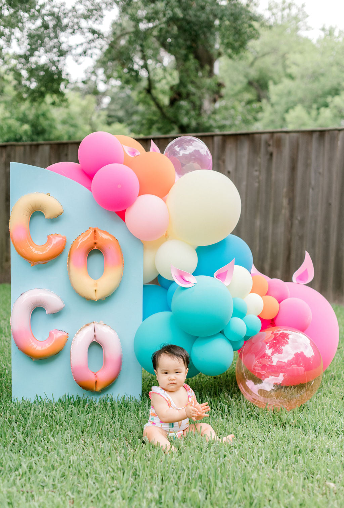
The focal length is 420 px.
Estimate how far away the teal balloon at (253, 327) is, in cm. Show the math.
Opposite edges: (247, 314), (247, 340)
Real size ≈ 14.0 cm
Size in pixels = 340 - 314 = 26 px
Depth = focal length · real size / size in pixels = 420 · 14.0 / 26 = 226.2 cm
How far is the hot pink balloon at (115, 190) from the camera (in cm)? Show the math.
Opposite edges: (115, 163), (115, 211)
Real size ≈ 26.0 cm
Size in pixels = 211 - 163 = 48 px
Depth = focal length · real size / size in pixels = 420 · 26.0 / 48 = 227.5 cm
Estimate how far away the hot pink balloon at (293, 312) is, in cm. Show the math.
Opposite edges: (278, 310), (312, 318)
Real size ≈ 20.6 cm
Size in pixels = √((312 - 278)² + (318 - 310)²) = 35 px
Depth = focal length · real size / size in pixels = 420 · 20.6 / 35 = 247.2 cm
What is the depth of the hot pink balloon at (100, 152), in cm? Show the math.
Opposite edges: (79, 163), (119, 141)
Real size ≈ 26.2 cm
Size in pixels = √((119 - 79)² + (163 - 141)²) = 46 px
Depth = focal length · real size / size in pixels = 420 · 26.2 / 46 = 239.2 cm
